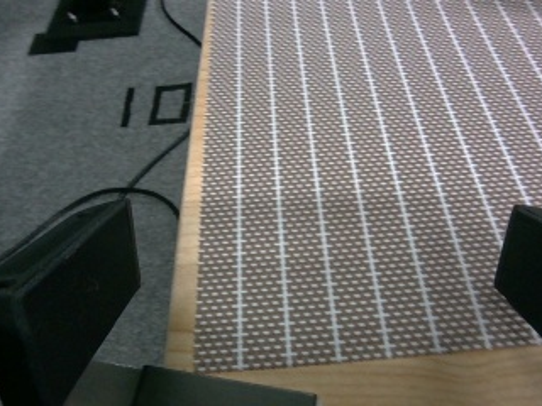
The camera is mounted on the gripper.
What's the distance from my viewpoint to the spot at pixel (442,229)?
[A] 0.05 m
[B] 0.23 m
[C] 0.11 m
[C]
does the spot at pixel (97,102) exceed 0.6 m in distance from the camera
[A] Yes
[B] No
[A]
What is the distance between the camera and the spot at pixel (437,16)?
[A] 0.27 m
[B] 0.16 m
[B]
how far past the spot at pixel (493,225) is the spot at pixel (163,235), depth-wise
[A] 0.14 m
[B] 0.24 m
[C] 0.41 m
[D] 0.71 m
[D]
